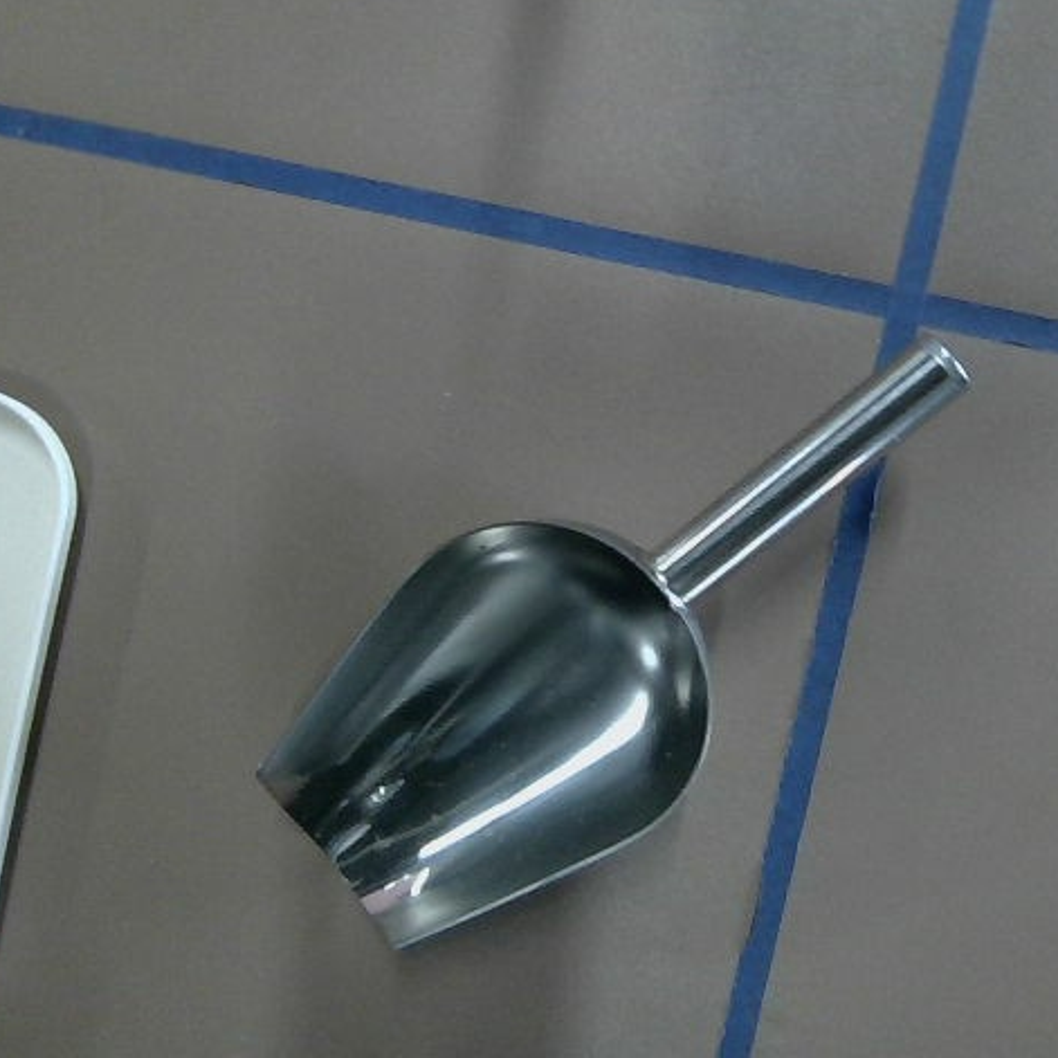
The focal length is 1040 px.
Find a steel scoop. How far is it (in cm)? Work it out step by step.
Position in the image: (508, 724)
Endpoints: (330, 861), (955, 359)
Size in the image = √((955 − 330)² + (861 − 359)²) = 802 px
True size ≈ 23.0 cm
Depth = focal length × true size ÷ size in the image = 1040 × 23.0 ÷ 802 = 29.8 cm
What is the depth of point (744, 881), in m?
0.323
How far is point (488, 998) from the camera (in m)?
0.329
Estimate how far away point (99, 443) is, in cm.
33.4
